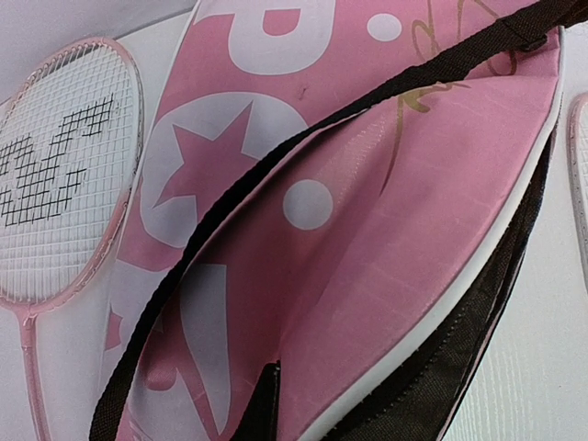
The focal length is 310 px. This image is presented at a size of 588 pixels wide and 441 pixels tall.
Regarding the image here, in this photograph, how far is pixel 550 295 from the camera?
140 mm

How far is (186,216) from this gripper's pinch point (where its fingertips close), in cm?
10.5

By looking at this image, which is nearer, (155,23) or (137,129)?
(137,129)

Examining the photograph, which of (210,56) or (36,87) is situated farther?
(36,87)

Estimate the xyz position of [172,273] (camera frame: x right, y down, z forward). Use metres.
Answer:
(-0.060, 0.031, 0.158)

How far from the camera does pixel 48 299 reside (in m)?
0.167

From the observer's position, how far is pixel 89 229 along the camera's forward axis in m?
0.177

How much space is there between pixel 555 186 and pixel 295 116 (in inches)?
7.11

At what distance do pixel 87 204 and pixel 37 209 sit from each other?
0.183ft

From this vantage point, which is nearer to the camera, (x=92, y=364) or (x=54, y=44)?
(x=92, y=364)

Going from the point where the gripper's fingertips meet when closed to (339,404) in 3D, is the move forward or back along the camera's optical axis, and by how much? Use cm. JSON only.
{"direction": "back", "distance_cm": 3.4}

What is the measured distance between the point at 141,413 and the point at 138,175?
5.56 inches

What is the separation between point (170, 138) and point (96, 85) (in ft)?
0.343

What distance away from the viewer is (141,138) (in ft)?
0.622

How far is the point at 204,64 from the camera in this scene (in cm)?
18.8

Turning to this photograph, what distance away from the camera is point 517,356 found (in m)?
0.135

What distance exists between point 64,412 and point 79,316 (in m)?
0.074

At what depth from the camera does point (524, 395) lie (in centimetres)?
12.6

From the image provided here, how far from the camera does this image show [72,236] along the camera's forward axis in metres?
0.177

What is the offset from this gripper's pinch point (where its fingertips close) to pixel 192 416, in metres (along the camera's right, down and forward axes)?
(-0.047, 0.049, 0.038)

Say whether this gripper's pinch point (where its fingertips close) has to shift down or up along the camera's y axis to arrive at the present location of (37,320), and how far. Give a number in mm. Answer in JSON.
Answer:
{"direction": "down", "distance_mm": 21}

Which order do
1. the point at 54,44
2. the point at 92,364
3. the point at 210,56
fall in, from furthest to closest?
1. the point at 54,44
2. the point at 210,56
3. the point at 92,364

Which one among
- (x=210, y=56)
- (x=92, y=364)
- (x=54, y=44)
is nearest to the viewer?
(x=92, y=364)

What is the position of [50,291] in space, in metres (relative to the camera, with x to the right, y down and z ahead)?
(-0.161, 0.052, 0.169)

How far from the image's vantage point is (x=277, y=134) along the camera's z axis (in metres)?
0.165

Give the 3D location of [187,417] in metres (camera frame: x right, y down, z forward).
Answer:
(-0.050, 0.103, 0.131)

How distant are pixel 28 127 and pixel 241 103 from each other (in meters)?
0.210
